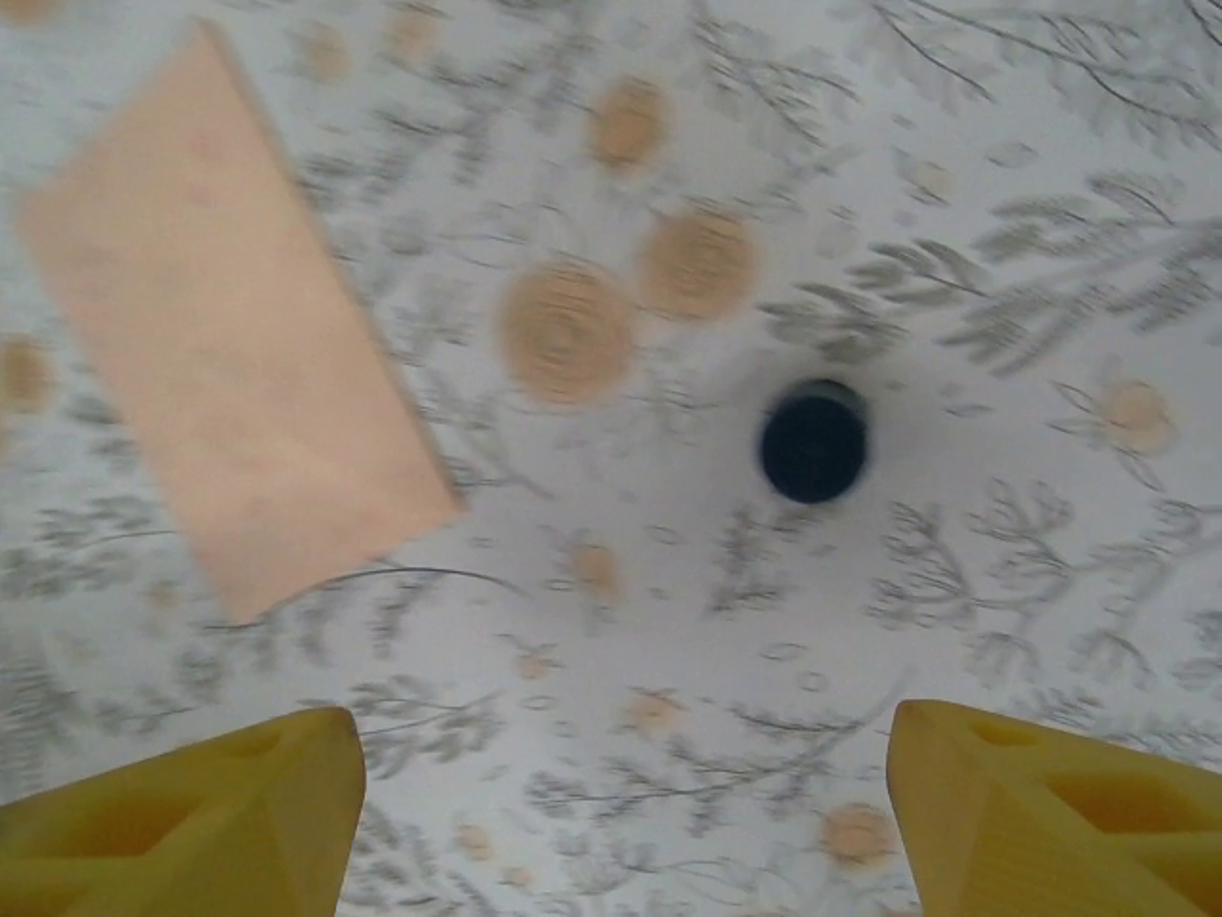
How long is the envelope from one end to the other?

roughly 16.2 cm

Would you say the envelope or the dark round cap is farther from the camera?

the envelope

